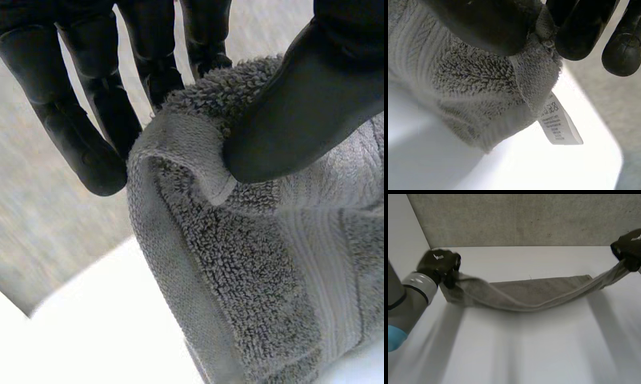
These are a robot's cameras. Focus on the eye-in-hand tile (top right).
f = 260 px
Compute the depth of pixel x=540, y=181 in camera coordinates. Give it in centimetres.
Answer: 44.2 cm
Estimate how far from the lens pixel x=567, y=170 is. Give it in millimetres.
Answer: 504 mm
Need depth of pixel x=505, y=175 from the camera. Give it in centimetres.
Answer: 39.7 cm
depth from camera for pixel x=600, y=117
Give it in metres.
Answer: 0.710 m
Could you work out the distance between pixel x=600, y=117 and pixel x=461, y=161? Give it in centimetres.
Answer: 46.9 cm
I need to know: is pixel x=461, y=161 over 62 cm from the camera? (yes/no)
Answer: no
